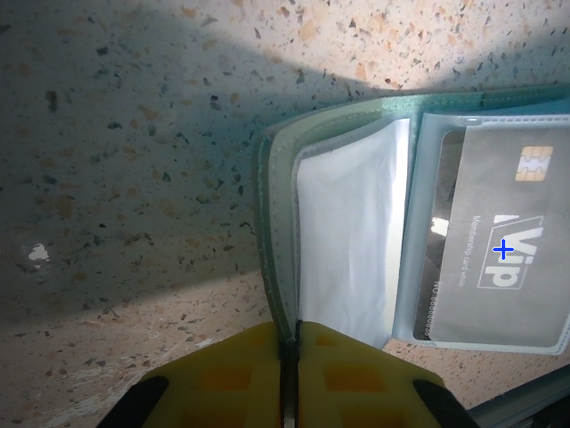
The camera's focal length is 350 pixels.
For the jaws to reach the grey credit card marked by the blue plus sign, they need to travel 81 millimeters right, 1 millimeter up and 44 millimeters forward.
